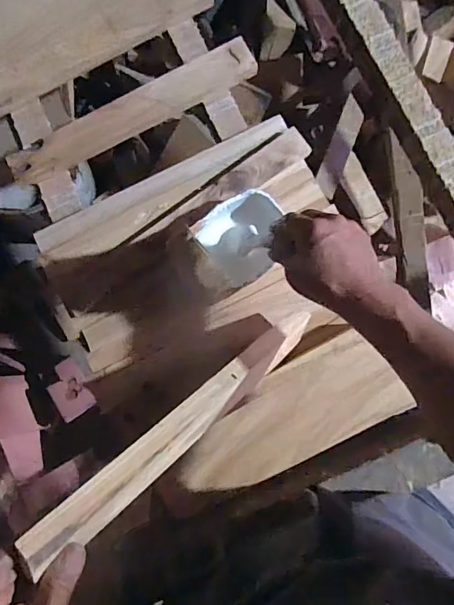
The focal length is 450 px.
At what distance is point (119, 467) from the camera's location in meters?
0.377

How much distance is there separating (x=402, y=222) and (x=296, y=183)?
1.908 ft

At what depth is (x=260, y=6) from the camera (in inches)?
44.90

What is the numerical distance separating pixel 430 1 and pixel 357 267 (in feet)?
3.838

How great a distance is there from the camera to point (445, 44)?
1.237 meters

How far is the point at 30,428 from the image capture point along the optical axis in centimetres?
125.6

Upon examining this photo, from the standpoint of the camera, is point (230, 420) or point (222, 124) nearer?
point (230, 420)

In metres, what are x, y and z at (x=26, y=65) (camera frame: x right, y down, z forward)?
(-0.302, -0.356, 0.646)

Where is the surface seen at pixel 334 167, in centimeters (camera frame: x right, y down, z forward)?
(23.6, -30.6, 106.2)

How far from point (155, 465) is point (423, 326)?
0.872 ft

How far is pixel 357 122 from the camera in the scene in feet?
3.582

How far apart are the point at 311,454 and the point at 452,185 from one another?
1.413 ft

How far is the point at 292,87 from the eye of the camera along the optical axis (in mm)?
1192

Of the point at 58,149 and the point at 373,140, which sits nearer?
the point at 58,149

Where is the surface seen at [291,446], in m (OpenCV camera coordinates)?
(0.083, 0.195, 0.632)

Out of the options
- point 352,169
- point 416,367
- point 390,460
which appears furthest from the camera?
point 352,169

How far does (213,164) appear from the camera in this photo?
650 millimetres

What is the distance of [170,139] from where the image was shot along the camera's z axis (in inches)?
45.57

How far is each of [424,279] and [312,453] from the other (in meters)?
0.705

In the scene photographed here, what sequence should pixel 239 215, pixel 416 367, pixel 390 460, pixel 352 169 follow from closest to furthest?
pixel 416 367 < pixel 390 460 < pixel 239 215 < pixel 352 169

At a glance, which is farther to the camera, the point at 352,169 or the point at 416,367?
the point at 352,169

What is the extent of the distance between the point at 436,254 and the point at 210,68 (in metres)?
0.930

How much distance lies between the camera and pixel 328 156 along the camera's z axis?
106.8cm
